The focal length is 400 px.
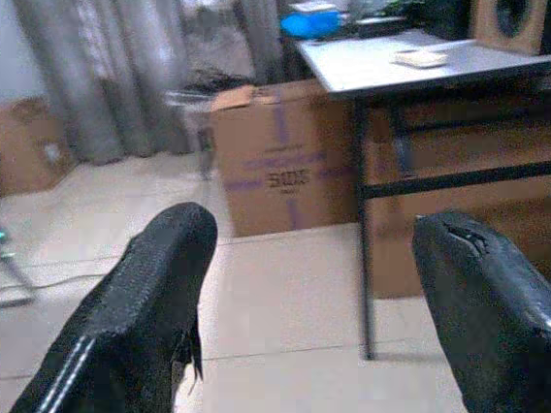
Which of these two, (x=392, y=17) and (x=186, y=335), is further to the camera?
(x=392, y=17)

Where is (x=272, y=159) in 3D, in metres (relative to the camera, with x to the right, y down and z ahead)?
(-0.010, -0.160, 1.334)

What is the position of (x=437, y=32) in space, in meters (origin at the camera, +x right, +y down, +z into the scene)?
(0.404, -0.435, 0.963)

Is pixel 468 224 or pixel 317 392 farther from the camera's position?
pixel 317 392

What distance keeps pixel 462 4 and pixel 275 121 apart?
24.14 inches

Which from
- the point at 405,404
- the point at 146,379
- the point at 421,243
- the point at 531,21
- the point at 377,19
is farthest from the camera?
the point at 377,19

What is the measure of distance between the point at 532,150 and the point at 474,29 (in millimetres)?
300

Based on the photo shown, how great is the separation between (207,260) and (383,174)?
874 millimetres

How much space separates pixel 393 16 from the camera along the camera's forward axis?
1.138 m

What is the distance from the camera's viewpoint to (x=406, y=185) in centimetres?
78.7

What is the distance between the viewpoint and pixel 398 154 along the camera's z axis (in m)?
0.802

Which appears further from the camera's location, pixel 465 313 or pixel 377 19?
pixel 377 19

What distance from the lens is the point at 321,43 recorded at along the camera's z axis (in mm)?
1176

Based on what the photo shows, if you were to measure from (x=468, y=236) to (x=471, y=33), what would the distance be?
3.146ft

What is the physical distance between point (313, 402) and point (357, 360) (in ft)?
0.498

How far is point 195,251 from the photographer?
3.50 inches

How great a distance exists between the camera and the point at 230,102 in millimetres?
1301

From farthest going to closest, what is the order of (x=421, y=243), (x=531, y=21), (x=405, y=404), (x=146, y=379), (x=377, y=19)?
1. (x=377, y=19)
2. (x=405, y=404)
3. (x=531, y=21)
4. (x=421, y=243)
5. (x=146, y=379)

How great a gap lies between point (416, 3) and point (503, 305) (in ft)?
4.233

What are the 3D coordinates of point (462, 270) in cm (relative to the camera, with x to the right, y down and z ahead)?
(3.6, 1.2, 7.6)

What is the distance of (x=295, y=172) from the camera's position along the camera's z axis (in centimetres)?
135.6

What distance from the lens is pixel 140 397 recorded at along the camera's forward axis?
0.215 ft

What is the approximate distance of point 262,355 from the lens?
102.4cm
